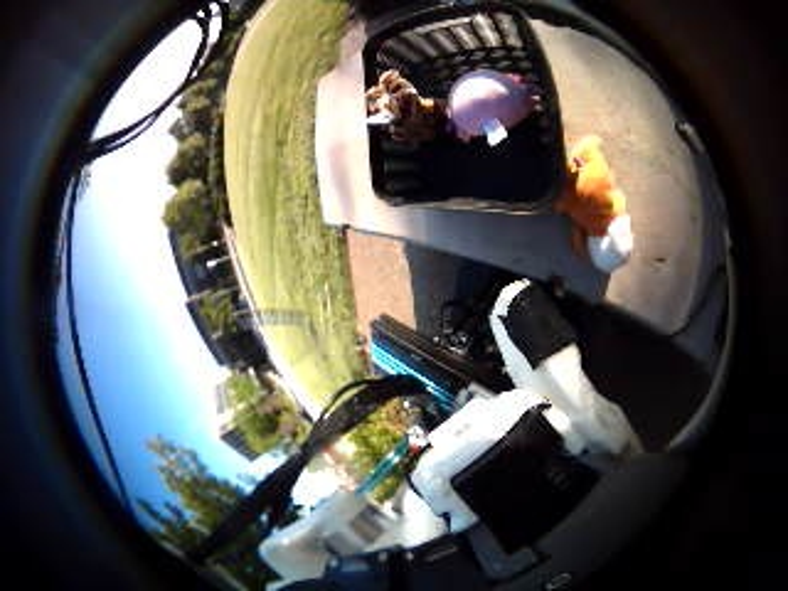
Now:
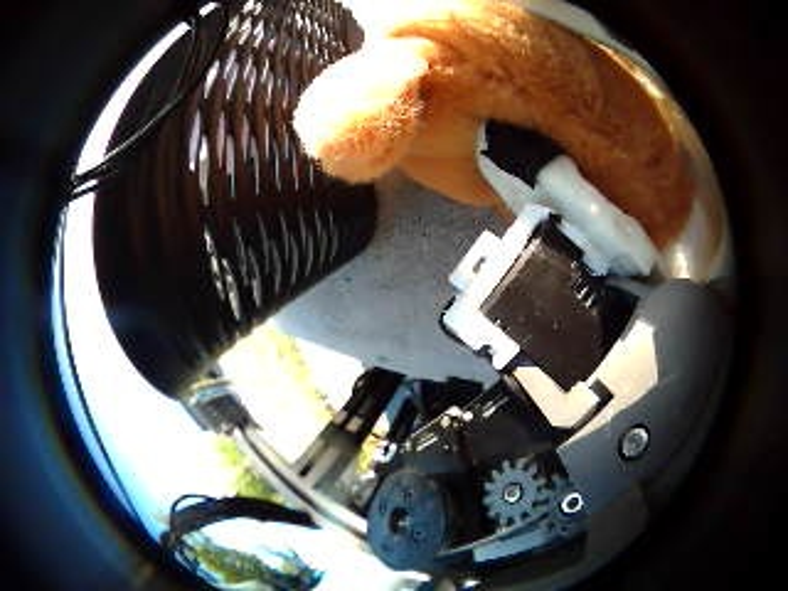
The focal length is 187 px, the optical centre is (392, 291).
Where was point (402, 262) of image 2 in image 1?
[549, 209]
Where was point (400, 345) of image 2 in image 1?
[532, 252]
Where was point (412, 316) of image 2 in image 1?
[545, 235]
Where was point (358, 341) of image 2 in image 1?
[505, 248]
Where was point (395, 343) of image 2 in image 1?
[530, 250]
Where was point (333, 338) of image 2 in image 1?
[485, 247]
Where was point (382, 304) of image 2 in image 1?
[532, 227]
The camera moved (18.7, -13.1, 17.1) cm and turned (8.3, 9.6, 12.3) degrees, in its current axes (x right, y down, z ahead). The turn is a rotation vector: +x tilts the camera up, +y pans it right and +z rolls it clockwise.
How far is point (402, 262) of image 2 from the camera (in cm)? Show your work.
Match in image 1: (549, 209)
Lens distortion: too large to triangulate
Depth ≈ 13.7 cm
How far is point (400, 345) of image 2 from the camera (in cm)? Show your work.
Match in image 1: (532, 252)
Lens distortion: too large to triangulate
Depth ≈ 18.0 cm
